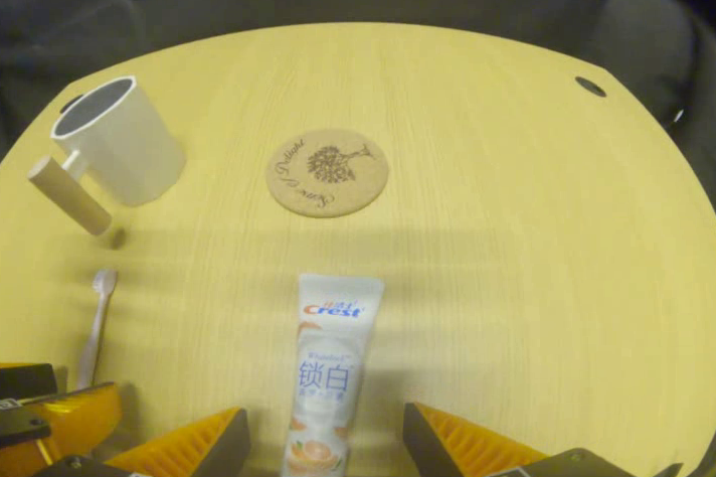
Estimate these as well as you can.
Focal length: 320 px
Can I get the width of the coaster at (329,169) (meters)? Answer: Approx. 0.089 m.
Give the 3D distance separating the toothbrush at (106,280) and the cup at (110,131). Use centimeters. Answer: Approx. 11.8 cm.
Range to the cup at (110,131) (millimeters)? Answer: Approx. 152 mm.
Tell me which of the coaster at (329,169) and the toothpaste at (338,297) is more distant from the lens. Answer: The coaster.
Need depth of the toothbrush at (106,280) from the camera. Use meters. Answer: Approx. 0.196 m.
